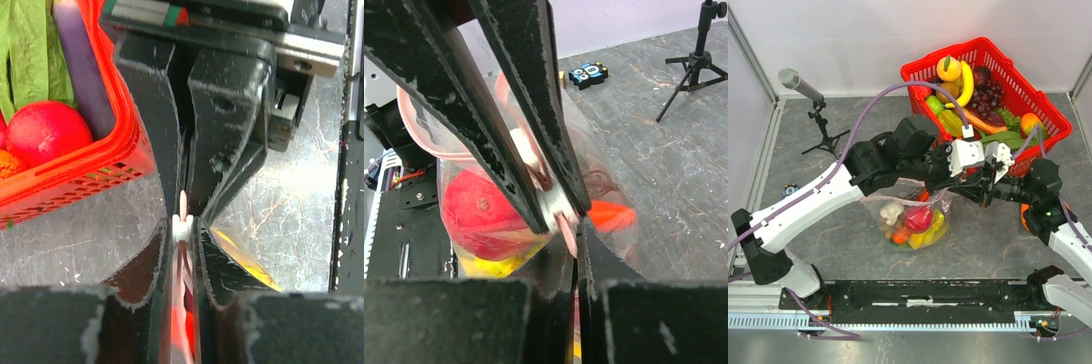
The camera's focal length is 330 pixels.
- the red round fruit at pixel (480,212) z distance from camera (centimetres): 20.3
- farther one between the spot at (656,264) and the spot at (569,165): spot at (656,264)
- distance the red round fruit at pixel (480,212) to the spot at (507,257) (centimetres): 3.4
